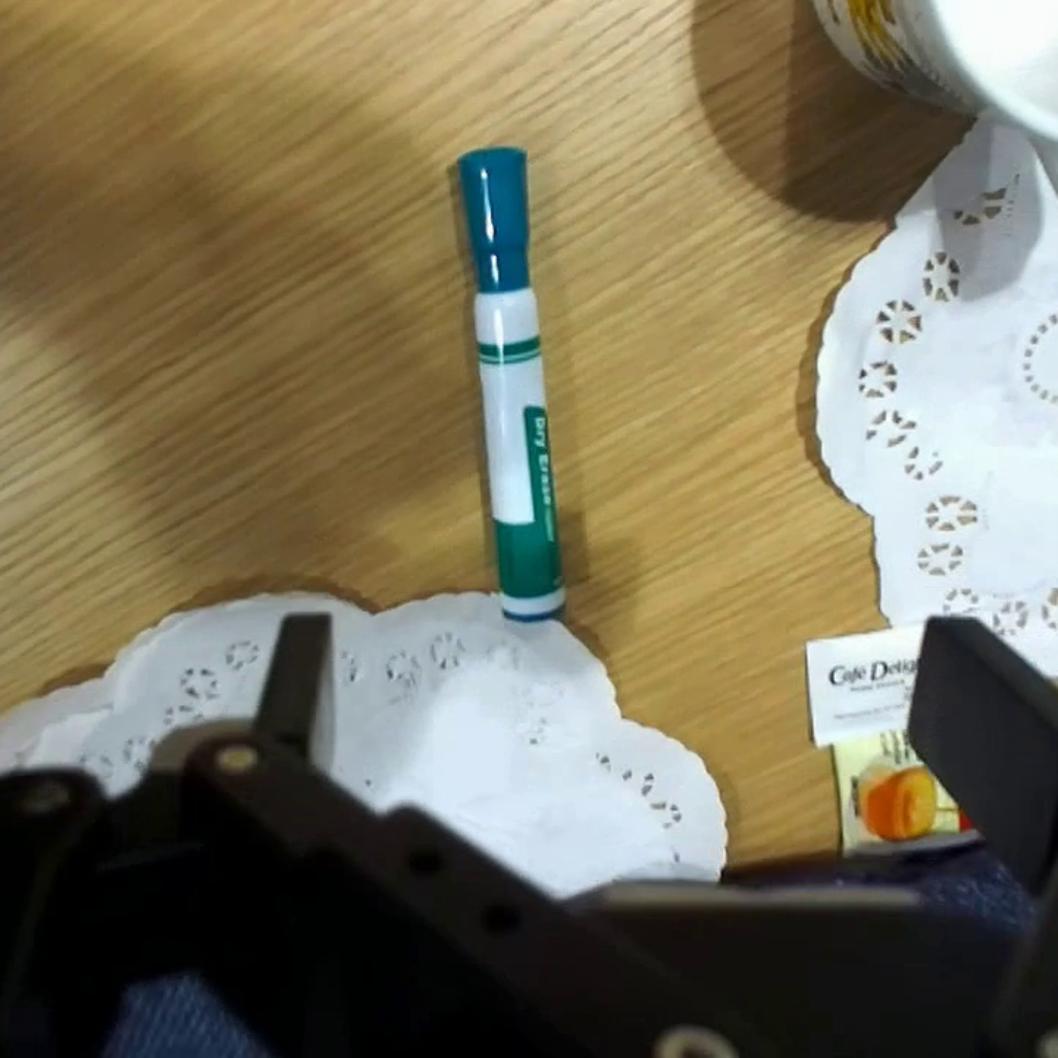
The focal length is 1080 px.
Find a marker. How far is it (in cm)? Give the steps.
Position in the image: (513, 388)
Edge pixels: (489, 149), (532, 620)
Size in pixels = sqrt((532 - 489)^2 + (620 - 149)^2) = 473 px
Real size: about 13.3 cm
Depth = focal length * real size / size in pixels = 1080 * 13.3 / 473 = 30.4 cm
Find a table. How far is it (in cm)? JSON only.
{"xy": [704, 412], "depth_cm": 30.7}
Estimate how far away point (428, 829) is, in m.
0.10
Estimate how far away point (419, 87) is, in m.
0.28
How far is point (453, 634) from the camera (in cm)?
33.0
